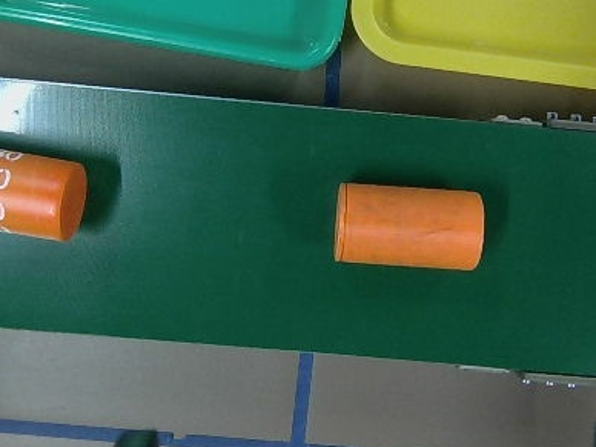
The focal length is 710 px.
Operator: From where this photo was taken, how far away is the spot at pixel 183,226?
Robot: 17.2 inches from the camera.
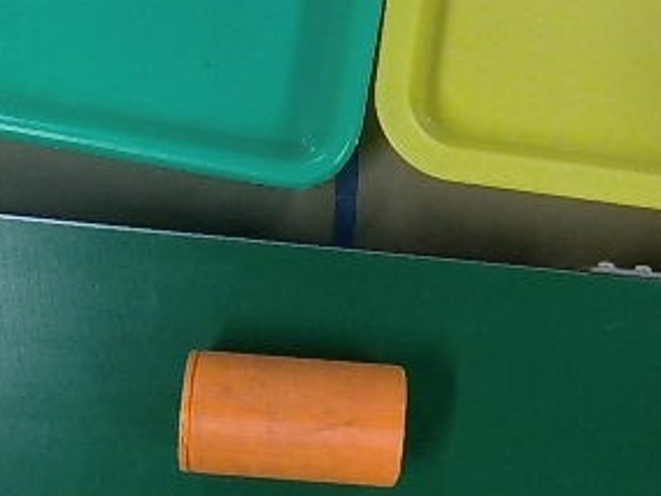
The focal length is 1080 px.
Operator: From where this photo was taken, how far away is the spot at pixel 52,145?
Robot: 18.2 inches from the camera.
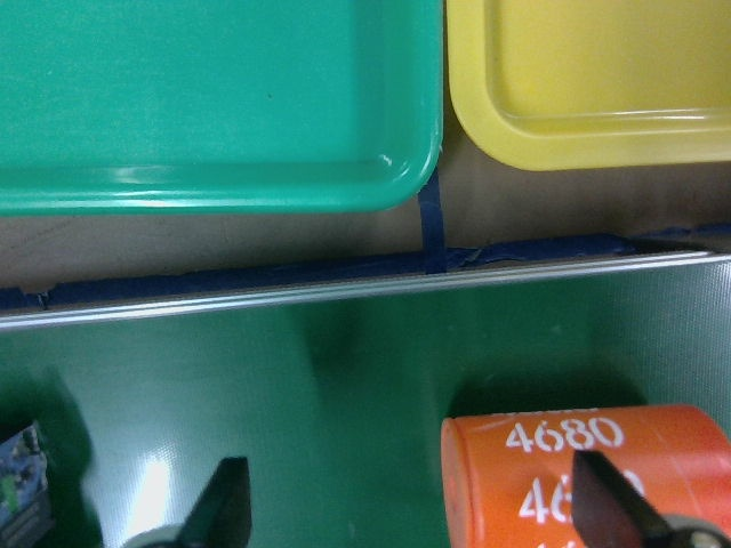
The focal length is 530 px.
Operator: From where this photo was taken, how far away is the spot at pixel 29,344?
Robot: 7.0 inches from the camera.
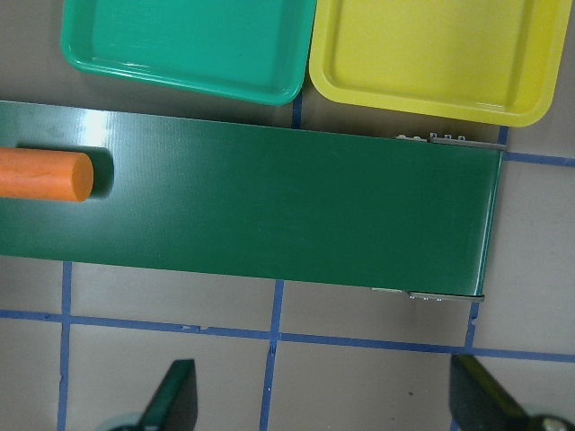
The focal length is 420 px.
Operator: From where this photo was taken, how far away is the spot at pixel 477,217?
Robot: 16.5 inches from the camera.
